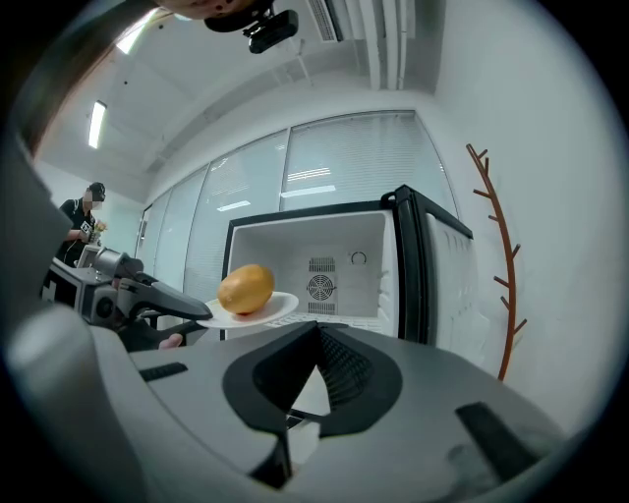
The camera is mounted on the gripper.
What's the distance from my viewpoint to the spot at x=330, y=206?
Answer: About 280 mm.
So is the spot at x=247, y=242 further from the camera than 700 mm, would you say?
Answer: No.
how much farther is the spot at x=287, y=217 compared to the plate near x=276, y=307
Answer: About 118 mm.
